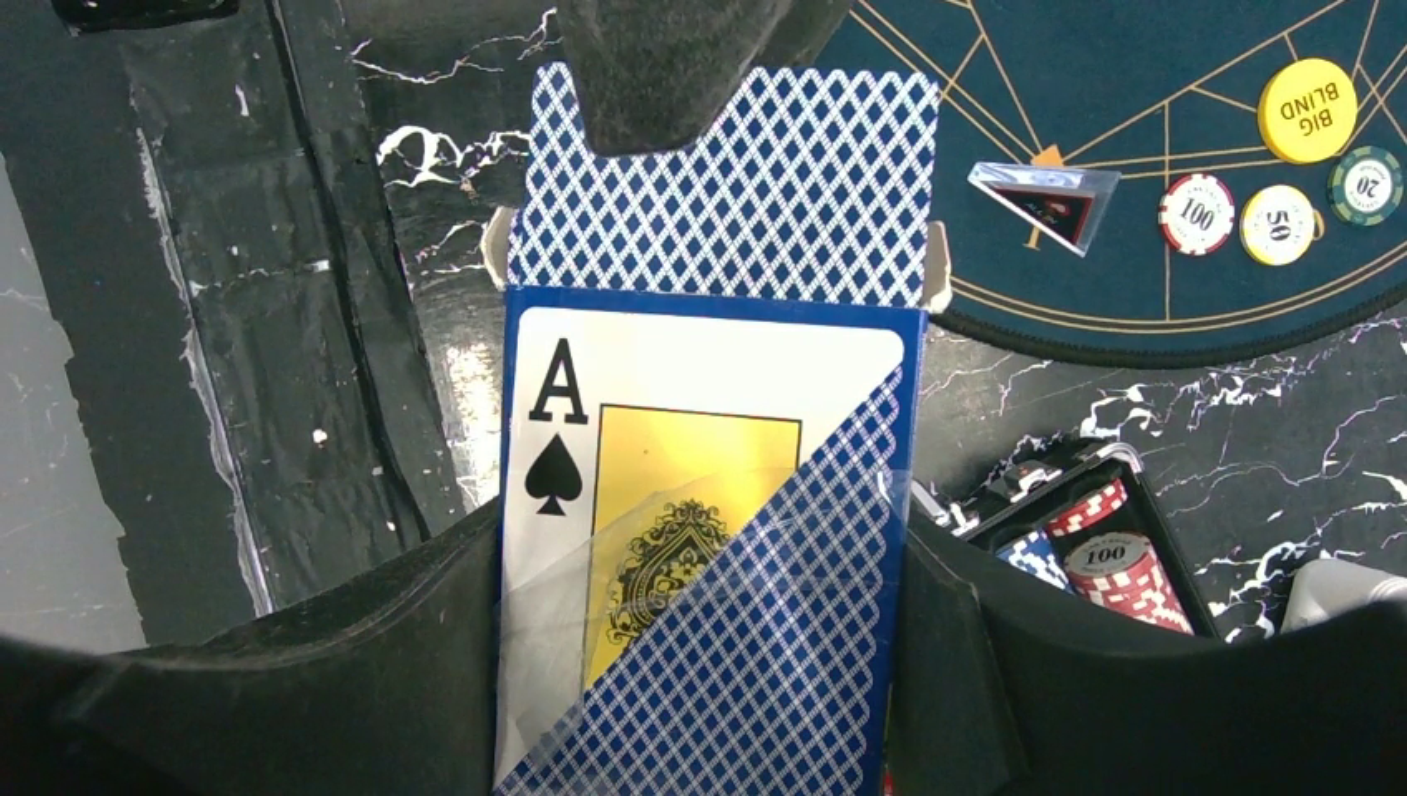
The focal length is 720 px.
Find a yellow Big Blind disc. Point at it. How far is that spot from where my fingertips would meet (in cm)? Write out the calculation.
Where the fingertips would meet: at (695, 497), depth ≈ 14.9 cm
Yellow Big Blind disc: at (1306, 115), depth ≈ 35.9 cm
Ahead = object depth − fingertip depth = 35.9 − 14.9 = 21.0 cm
Right of the fingertips ≈ 30.6 cm
Down from the fingertips ≈ -16.5 cm
Distance = √(ahead² + right² + down²) = √(21.0² + 30.6² + (-16.5)²) = 40.6 cm
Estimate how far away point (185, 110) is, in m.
0.31
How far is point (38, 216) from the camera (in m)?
0.31
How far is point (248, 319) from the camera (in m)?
0.32
